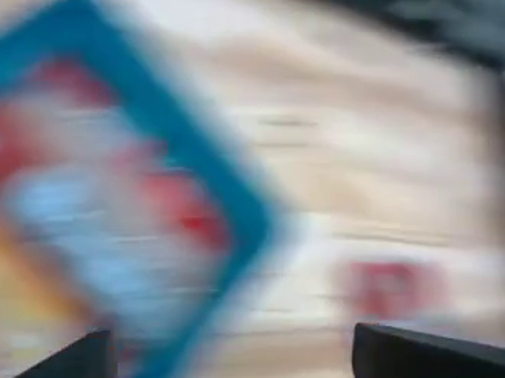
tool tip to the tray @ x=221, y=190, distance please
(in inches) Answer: approximately 8.4 inches
